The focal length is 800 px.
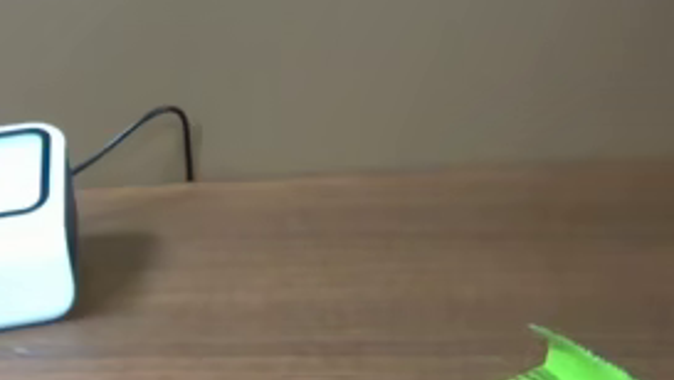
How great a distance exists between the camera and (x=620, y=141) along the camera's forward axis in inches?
24.60

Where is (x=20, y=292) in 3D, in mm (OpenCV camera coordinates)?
(-184, 60, 452)

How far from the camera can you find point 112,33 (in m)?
0.587

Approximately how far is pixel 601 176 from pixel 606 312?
18.0 centimetres

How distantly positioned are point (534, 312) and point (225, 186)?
0.893 ft

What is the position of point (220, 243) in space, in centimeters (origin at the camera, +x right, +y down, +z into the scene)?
(-8.0, 3.7, 54.6)

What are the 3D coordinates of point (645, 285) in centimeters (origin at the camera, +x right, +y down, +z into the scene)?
(17.5, 5.4, 47.1)

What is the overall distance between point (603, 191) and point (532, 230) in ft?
0.265

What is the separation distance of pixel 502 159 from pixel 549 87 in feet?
0.213

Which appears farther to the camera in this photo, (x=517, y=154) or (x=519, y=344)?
(x=517, y=154)

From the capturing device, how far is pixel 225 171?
637 mm

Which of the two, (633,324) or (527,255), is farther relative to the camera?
(527,255)

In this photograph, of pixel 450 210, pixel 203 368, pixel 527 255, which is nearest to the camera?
pixel 203 368

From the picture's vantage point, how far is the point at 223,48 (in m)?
0.592

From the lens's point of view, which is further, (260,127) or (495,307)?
(260,127)

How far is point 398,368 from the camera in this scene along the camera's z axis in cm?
41.4

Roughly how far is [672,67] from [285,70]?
11.08 inches

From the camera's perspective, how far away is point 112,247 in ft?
1.798

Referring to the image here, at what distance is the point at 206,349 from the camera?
43.7cm

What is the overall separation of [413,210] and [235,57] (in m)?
0.174

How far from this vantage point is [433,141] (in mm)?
625

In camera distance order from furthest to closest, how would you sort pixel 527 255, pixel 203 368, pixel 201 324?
1. pixel 527 255
2. pixel 201 324
3. pixel 203 368

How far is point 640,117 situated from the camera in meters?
0.616
